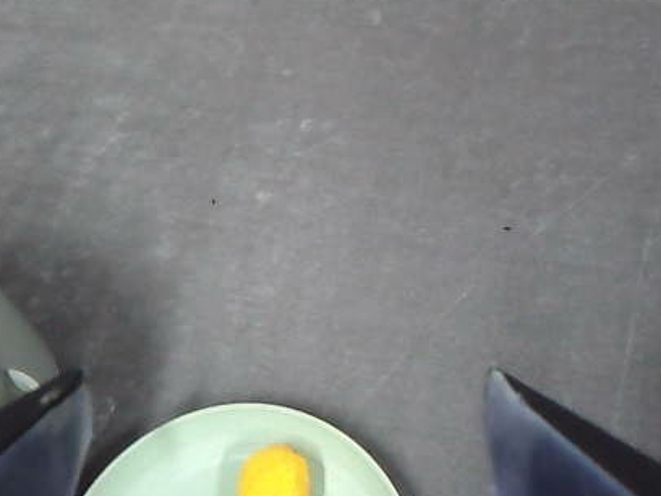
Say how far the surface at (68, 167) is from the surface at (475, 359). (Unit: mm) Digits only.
362
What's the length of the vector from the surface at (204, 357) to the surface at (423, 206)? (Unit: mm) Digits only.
197
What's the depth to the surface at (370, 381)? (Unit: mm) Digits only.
467
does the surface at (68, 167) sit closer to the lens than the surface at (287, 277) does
no
